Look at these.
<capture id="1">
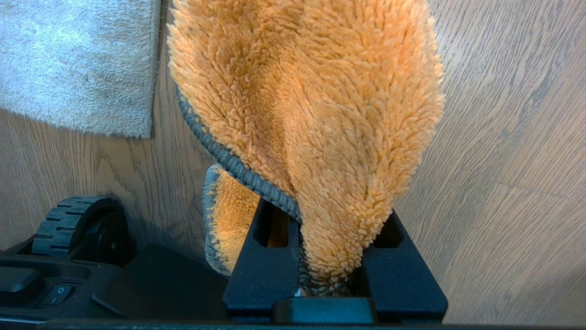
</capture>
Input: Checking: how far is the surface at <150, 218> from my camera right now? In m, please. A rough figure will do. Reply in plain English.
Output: The depth is 0.52 metres.
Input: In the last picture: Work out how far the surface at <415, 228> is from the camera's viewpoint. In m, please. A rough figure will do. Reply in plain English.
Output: Roughly 0.52 metres from the viewpoint.
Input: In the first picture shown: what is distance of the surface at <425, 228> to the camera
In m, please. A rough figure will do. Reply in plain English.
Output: It's about 0.52 metres away.
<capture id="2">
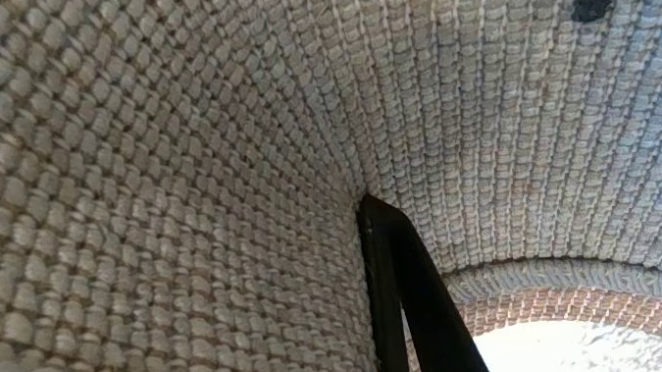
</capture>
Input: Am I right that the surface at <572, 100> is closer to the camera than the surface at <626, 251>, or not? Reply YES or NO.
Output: YES.
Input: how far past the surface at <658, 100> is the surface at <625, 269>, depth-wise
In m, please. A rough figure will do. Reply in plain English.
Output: About 0.04 metres.
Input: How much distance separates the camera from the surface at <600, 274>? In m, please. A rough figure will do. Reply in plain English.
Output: I'd estimate 0.19 metres.
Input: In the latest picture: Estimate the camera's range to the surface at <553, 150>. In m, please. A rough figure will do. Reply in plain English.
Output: Around 0.16 metres.
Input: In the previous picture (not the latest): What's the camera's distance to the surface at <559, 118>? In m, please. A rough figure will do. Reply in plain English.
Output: 0.42 metres, roughly.
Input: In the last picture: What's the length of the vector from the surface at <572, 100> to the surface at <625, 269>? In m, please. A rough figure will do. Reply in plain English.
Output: Around 0.07 metres, point to point.
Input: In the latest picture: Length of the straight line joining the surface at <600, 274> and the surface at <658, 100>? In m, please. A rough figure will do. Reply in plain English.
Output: The distance is about 0.06 metres.
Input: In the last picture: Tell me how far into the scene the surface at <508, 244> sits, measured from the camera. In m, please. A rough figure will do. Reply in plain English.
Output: Roughly 0.18 metres from the viewpoint.
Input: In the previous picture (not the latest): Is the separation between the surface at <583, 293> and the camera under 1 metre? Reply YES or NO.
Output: YES.
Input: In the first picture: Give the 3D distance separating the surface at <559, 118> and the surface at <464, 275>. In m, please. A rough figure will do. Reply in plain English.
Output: Around 0.32 metres.
